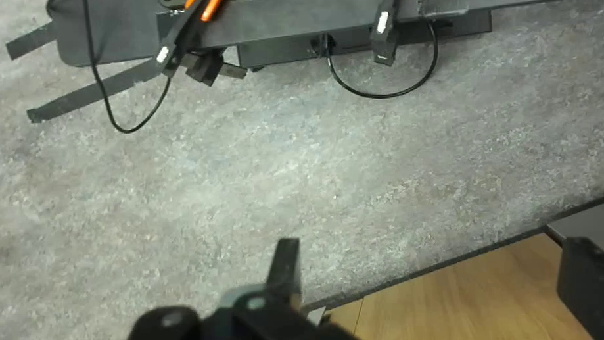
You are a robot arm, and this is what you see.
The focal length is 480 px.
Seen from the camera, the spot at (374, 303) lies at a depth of 109 centimeters.
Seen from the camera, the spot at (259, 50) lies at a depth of 123 centimeters.
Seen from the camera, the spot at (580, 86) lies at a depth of 113 centimeters.
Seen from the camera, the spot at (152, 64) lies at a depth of 137 centimeters.
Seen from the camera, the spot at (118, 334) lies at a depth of 150 centimeters.
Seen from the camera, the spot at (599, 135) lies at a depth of 113 centimeters.
